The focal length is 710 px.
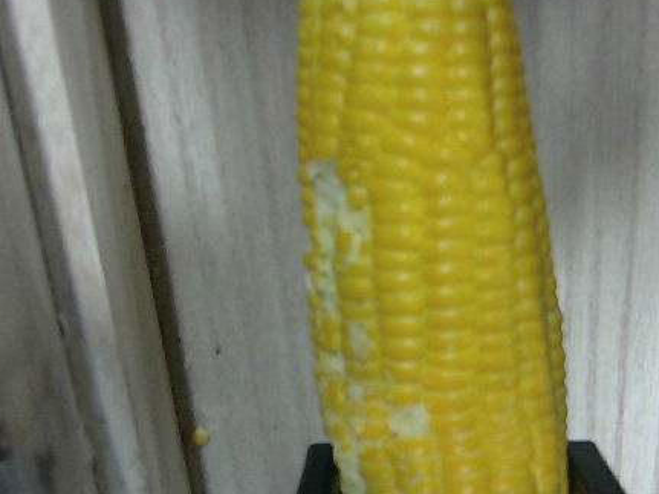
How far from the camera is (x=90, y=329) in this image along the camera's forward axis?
0.482ft

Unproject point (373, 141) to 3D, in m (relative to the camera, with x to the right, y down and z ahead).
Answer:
(0.007, -0.017, 0.111)

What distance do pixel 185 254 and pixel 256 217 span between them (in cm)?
2.0

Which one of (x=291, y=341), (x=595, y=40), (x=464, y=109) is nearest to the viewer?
(x=464, y=109)

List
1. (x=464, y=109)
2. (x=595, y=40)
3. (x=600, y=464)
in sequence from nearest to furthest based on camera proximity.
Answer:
(x=464, y=109) < (x=600, y=464) < (x=595, y=40)

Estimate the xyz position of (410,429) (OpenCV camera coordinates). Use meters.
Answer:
(0.014, 0.031, 0.122)

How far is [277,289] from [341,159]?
8.0 centimetres

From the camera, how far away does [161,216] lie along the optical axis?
18.0cm

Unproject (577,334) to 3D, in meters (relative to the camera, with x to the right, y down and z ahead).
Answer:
(0.070, 0.025, 0.195)

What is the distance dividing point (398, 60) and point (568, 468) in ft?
0.306

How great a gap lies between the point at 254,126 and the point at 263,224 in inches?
0.98

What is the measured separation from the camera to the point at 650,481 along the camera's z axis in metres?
0.211

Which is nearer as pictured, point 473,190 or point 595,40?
point 473,190

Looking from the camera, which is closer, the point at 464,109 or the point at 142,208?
the point at 464,109

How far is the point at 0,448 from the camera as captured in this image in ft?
0.359

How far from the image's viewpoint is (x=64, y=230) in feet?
0.462

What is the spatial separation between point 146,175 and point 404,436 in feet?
0.308

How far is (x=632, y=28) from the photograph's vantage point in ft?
0.557

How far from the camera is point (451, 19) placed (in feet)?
0.349

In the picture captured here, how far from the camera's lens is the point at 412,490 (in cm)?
12.6

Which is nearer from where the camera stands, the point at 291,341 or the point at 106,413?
the point at 106,413

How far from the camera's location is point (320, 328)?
0.126 metres
